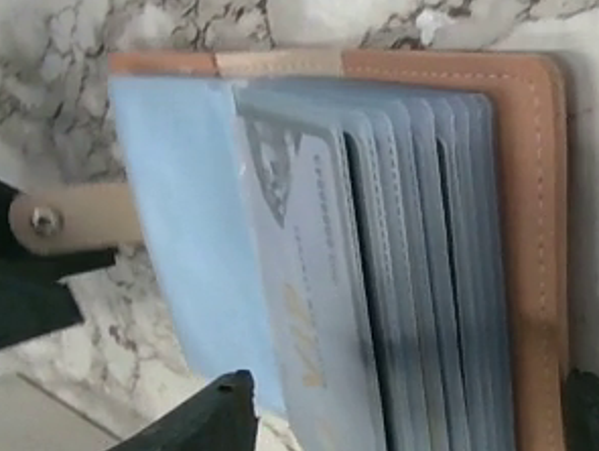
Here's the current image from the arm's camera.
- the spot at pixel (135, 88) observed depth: 23 centimeters
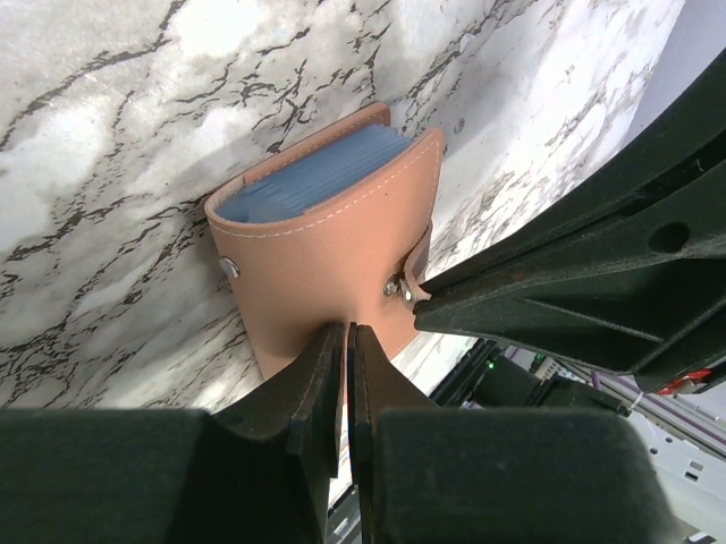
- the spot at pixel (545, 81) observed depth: 25 centimeters
